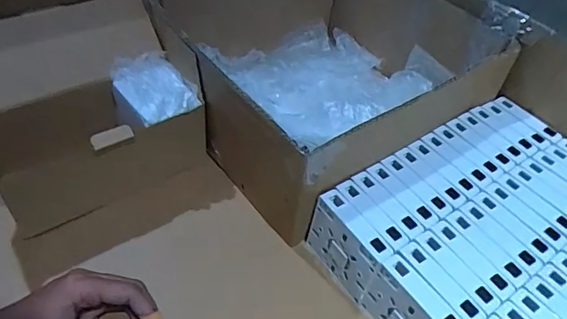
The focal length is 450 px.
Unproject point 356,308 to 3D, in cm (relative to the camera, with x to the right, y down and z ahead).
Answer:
(7.4, 15.0, 45.2)

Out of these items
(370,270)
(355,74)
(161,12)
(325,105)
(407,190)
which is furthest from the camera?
(355,74)

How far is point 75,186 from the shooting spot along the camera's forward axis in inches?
17.85

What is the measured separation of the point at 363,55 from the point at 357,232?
1.137 ft

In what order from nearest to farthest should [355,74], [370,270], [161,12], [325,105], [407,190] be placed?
[370,270], [407,190], [161,12], [325,105], [355,74]

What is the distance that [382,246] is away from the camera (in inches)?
15.90

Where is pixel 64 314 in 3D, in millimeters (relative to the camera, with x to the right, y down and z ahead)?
(-173, 122, 354)

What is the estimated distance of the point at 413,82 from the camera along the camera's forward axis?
59.4cm

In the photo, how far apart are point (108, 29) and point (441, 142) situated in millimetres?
391

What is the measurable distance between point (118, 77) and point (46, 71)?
72 mm

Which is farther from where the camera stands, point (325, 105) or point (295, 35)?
point (295, 35)

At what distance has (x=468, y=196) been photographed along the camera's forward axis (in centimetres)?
45.4

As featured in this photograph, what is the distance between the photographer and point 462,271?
394mm

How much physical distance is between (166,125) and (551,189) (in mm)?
408

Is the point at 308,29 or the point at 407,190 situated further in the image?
the point at 308,29

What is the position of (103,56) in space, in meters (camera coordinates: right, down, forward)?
(-0.198, -0.113, 0.493)

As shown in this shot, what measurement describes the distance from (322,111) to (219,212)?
0.606ft

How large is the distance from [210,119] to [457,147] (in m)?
0.279

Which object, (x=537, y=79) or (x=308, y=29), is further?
(x=308, y=29)

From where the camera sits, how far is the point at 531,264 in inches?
16.02

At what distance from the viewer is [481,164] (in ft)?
1.585

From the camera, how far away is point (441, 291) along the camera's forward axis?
37.9 centimetres

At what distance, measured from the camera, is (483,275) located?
39.2 cm
